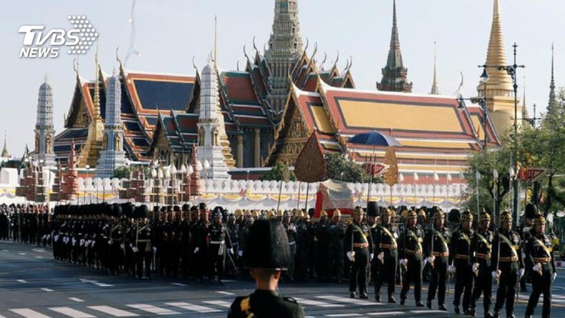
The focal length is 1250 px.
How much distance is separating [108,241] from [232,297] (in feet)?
24.4

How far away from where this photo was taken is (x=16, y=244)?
43.6m

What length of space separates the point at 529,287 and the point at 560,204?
57.7 feet

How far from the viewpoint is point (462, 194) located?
5253 centimetres

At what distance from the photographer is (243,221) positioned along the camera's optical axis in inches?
998

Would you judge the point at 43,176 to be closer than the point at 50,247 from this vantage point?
No

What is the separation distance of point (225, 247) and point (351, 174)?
47.3 m

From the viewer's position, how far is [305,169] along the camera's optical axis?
97.3ft

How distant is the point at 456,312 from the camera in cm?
1650

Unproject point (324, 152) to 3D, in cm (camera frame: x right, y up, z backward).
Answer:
(257, 41, -7656)

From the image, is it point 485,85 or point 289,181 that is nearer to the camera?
point 485,85

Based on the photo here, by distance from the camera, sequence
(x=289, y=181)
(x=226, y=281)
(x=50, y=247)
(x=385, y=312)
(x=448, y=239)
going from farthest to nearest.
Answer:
(x=289, y=181), (x=50, y=247), (x=226, y=281), (x=448, y=239), (x=385, y=312)

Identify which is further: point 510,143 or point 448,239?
point 510,143

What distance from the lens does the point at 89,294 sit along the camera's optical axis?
19.5 metres

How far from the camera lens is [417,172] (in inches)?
3071

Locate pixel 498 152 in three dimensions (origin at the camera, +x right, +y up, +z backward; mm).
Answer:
(7792, 223, -45156)

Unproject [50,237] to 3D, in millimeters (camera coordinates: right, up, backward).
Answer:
(-7517, -2531, -40688)

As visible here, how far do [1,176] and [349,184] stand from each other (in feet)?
65.4

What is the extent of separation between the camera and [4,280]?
2288 centimetres

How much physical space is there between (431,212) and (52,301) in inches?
358

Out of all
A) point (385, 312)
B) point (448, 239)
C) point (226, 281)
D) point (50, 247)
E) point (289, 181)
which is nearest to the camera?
point (385, 312)

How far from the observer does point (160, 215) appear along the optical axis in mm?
26500

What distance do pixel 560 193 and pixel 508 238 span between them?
2268cm
